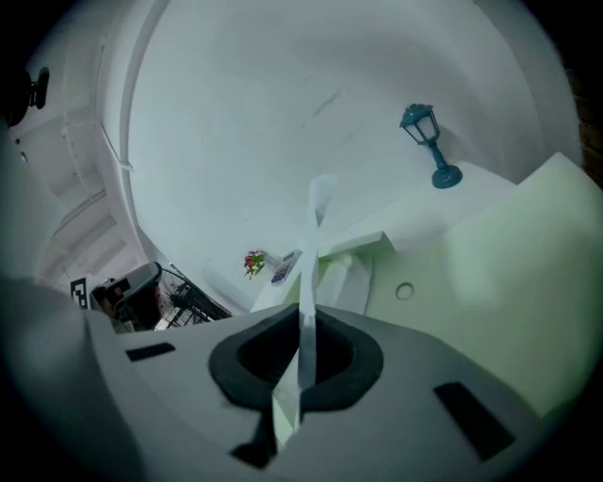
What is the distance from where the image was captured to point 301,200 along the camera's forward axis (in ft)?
1.434

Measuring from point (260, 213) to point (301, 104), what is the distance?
14.58 inches

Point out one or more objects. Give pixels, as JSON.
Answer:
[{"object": "sheet", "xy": [318, 216]}, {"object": "folder", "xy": [528, 244]}]

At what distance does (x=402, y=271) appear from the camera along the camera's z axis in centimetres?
19.7

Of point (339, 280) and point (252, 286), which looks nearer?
point (339, 280)

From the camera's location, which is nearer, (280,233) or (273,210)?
(273,210)

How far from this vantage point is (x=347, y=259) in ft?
0.971

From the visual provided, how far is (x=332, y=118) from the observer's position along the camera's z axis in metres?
0.278

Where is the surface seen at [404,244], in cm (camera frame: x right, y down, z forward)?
(19.1, 1.5, 23.1)

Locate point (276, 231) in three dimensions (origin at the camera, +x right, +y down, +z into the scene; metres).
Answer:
(-0.097, -0.021, 0.544)

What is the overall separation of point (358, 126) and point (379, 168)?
0.113m

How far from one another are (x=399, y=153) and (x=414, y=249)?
9.32 inches

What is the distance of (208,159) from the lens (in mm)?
441

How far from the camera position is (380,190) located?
34.3 cm

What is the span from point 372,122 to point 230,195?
0.519m

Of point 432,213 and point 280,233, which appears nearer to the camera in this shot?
point 432,213

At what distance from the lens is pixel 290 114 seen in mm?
297

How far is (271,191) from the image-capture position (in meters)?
0.449
